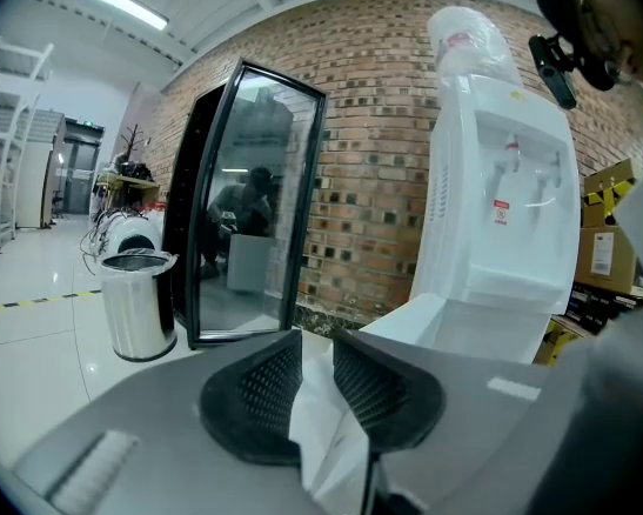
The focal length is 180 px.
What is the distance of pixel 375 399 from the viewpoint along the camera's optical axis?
72 millimetres

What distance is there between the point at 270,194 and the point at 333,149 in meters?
0.379

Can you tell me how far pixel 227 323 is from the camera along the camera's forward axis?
590mm

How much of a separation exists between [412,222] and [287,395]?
683mm

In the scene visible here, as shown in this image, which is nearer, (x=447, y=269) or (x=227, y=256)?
(x=447, y=269)

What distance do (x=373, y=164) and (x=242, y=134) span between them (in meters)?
0.510

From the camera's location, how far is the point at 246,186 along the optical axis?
1.715 feet

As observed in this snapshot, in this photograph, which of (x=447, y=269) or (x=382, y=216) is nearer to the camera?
(x=447, y=269)

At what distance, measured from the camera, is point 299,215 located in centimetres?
61.7

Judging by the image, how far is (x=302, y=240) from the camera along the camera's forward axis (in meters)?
0.632

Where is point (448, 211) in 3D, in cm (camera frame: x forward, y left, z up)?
(28.5, -24.0, 8.4)

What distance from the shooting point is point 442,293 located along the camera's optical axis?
0.887 feet

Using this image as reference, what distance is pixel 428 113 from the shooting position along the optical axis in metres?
0.537

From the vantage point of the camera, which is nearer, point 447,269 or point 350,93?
point 447,269

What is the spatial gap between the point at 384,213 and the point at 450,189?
0.391 m

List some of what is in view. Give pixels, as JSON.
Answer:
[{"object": "folded white sheet", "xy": [327, 443]}]

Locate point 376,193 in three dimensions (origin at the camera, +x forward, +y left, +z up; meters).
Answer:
(0.666, -0.224, 0.256)

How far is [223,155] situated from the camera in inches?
18.03
